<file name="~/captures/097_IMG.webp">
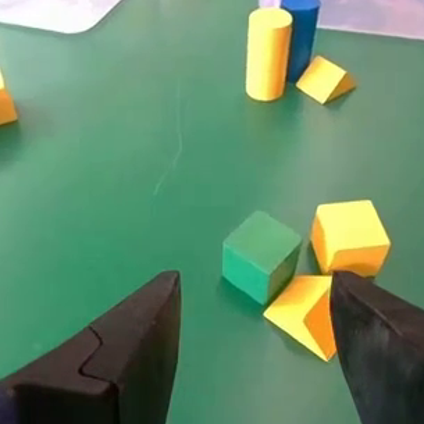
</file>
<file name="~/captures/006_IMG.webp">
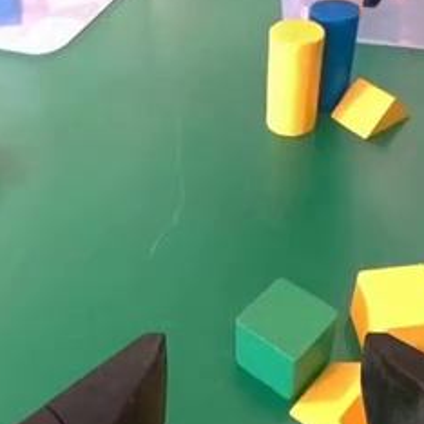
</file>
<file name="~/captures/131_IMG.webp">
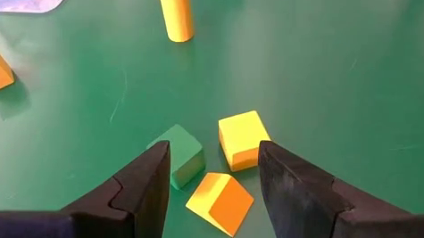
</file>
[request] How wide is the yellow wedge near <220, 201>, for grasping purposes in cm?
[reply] 3.7cm
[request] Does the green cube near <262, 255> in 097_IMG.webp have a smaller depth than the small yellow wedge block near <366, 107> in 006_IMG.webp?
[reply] Yes
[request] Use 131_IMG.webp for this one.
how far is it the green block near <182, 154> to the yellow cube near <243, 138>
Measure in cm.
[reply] 4.4cm
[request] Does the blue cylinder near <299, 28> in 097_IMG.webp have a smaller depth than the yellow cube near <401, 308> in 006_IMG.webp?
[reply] No
